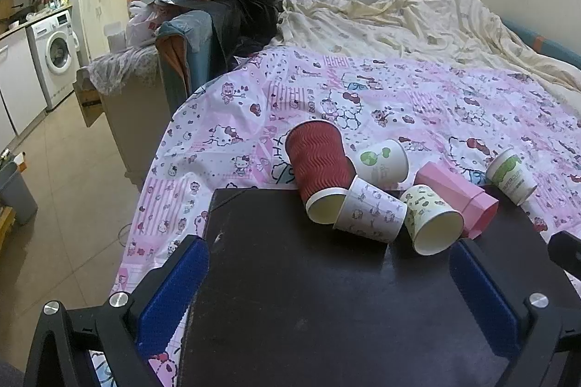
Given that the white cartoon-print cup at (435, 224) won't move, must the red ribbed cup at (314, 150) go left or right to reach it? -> Right.
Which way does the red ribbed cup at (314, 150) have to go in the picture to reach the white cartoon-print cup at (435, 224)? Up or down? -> Down.
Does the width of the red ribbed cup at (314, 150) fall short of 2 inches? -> Nope.
